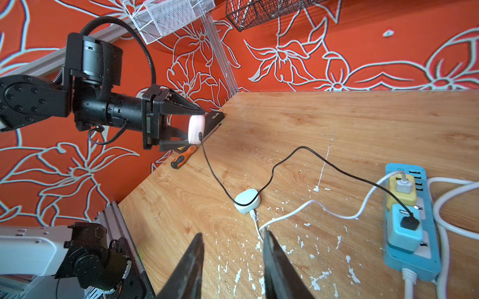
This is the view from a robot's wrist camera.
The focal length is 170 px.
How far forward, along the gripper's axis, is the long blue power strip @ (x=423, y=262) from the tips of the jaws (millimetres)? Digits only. 64
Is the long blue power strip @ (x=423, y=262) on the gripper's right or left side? right
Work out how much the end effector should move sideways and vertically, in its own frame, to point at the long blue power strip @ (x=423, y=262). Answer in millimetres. right by 231, then down by 124
